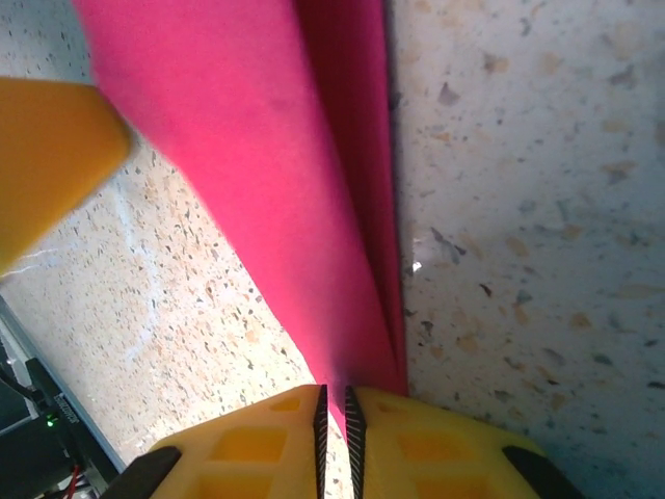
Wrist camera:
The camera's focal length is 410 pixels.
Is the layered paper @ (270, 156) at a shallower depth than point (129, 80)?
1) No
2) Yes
2)
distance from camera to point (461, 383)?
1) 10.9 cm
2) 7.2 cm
2)
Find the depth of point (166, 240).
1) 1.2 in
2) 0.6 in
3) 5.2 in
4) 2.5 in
3)
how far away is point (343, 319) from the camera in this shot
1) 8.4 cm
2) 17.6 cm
1)
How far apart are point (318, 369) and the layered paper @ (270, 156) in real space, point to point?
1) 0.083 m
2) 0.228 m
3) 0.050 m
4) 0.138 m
3)
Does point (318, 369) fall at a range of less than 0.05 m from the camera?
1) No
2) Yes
1)
